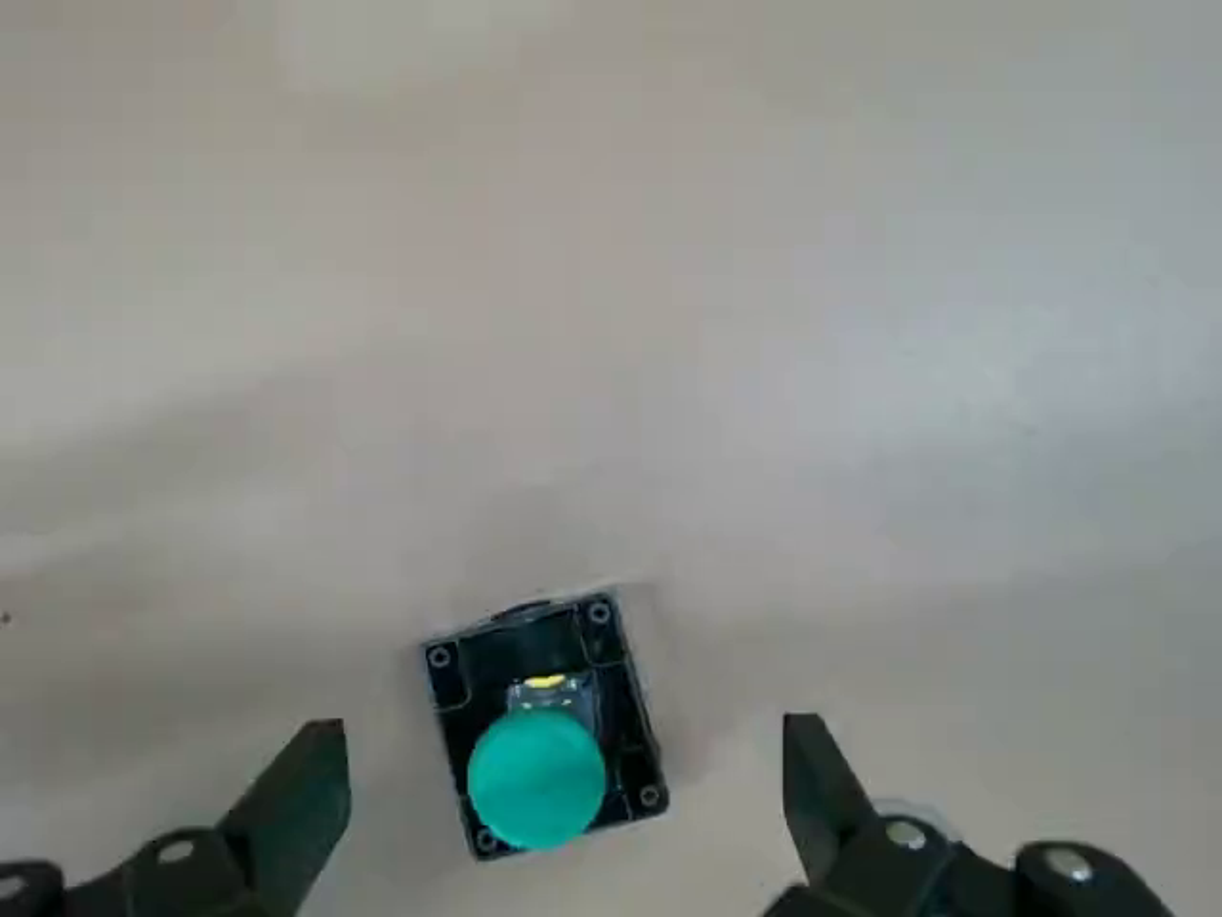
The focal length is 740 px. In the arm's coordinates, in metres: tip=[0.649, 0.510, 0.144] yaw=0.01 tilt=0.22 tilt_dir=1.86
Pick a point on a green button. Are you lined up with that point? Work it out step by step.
Green button: at (537, 772)
Spot straight below the gripper: (610, 644)
Error right in the picture ≈ -0.018 m
Error up in the picture ≈ -0.032 m
Picture right, in the arm's axes = (cos(yaw), sin(yaw)) = (cos(0.01), sin(0.01)) = (1.000, 0.010)
Picture up, in the arm's axes = (-sin(yaw), cos(yaw)) = (-0.010, 1.000)
Move = error right × picture right + error up × picture up = -0.018 × (1.000, 0.010) + (-0.032) × (-0.010, 1.000) = (-0.018, -0.032) m
Goal = tip + move = (0.649, 0.510) + (-0.018, -0.032) = (0.631, 0.478) m
Distance to move = √((-0.018)² + (-0.032)²) = 0.037 m
Lined up (within 0.02 m)? 0.037 ≥ 0.02, so no
